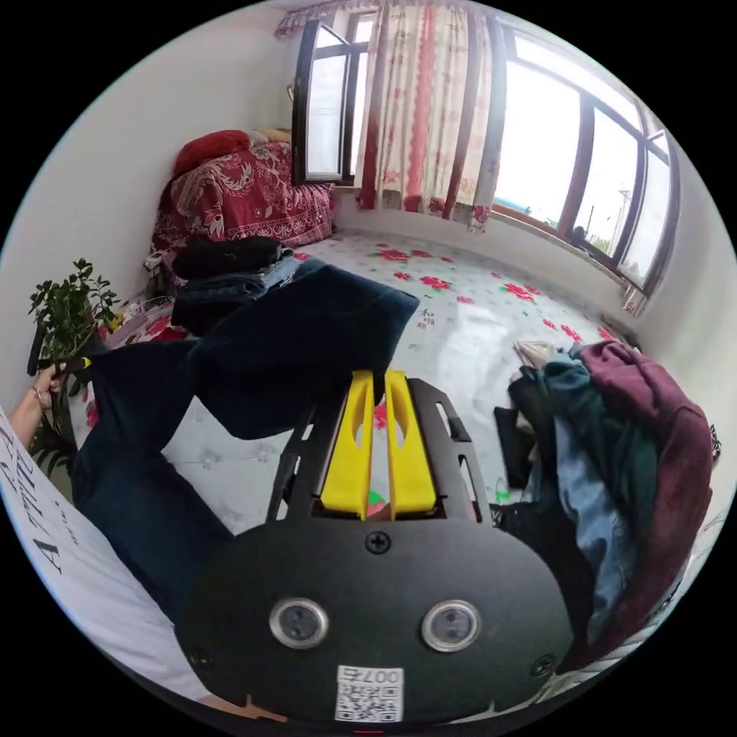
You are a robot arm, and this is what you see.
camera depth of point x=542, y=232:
97.2 cm
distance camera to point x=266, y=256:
52.4 cm
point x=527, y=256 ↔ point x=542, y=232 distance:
21.4 cm
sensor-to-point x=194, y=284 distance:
53.3 cm
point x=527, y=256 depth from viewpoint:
114.8 cm
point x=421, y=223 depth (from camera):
129.4 cm
